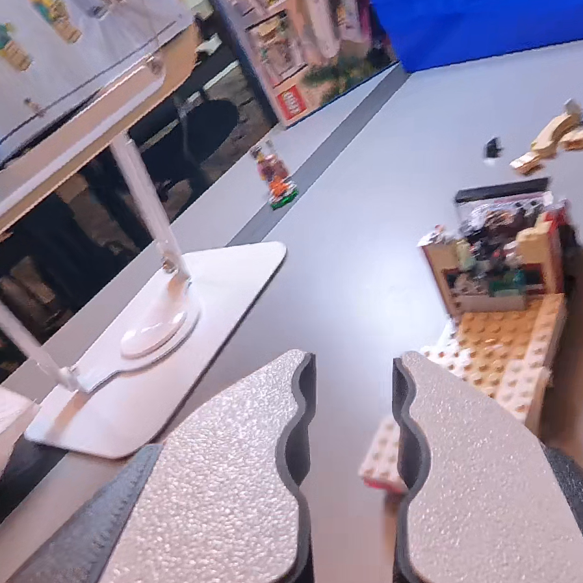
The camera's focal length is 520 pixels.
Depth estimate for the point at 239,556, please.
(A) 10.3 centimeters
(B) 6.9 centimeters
B
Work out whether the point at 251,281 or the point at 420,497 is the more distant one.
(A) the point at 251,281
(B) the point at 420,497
A
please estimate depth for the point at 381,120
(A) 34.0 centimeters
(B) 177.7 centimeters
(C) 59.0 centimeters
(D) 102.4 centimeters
C
